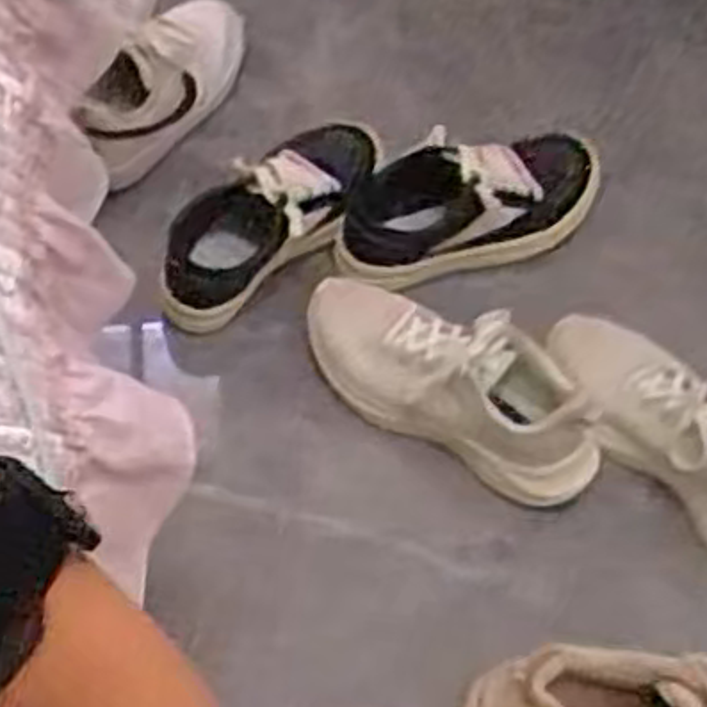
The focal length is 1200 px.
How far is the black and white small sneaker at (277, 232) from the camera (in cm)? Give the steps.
Edges: (162, 299), (373, 133)
Actual size across the line of sight ≈ 23.1 cm
Size in pixels = √((373 - 162)² + (299 - 133)²) = 268 px
Distance from the camera = focal length × actual size / size in pixels = 1200 × 23.1 / 268 = 103.4 cm
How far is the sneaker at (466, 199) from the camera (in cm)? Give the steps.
Edges: (339, 227), (599, 165)
Actual size across the line of sight ≈ 23.2 cm
Size in pixels = √((599 - 339)² + (227 - 165)²) = 267 px
Distance from the camera = focal length × actual size / size in pixels = 1200 × 23.2 / 267 = 104.3 cm
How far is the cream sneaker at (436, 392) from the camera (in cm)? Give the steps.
Edges: (311, 295), (601, 458)
Actual size across the line of sight ≈ 25.6 cm
Size in pixels = √((601 - 311)² + (458 - 295)²) = 333 px
Distance from the camera = focal length × actual size / size in pixels = 1200 × 25.6 / 333 = 92.3 cm
